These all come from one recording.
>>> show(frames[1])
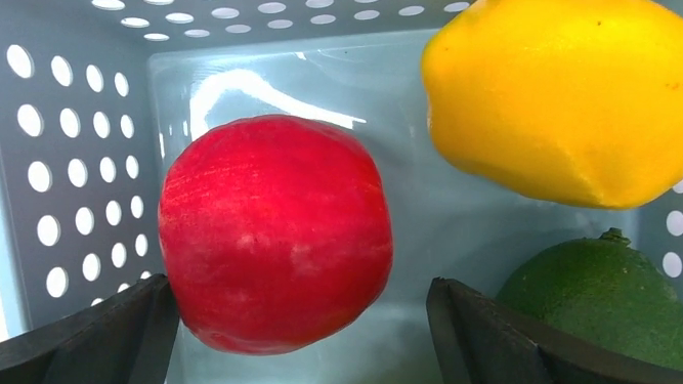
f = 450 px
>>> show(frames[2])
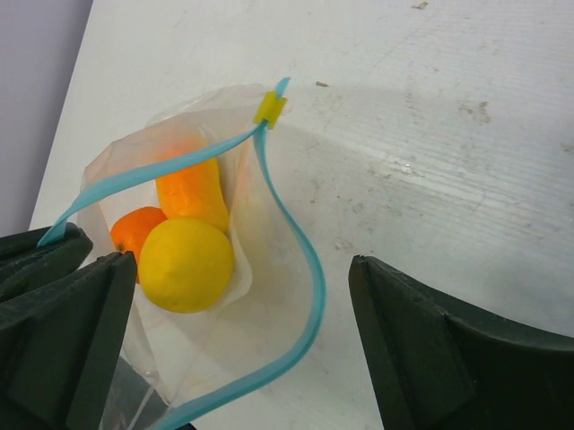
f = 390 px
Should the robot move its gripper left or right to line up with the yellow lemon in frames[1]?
right

